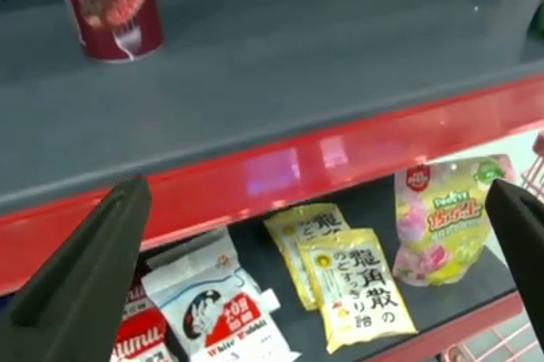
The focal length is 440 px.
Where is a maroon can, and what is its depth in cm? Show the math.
Location: (110, 11)
Edge pixels: (74, 15), (156, 1)
Size in pixels = √((156 - 74)² + (15 - 1)²) = 83 px
Actual size ≈ 6.0 cm
Distance = focal length · actual size / size in pixels = 440 · 6.0 / 83 = 31.8 cm
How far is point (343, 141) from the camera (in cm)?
27.8
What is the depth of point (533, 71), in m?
0.32
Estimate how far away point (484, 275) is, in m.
0.69
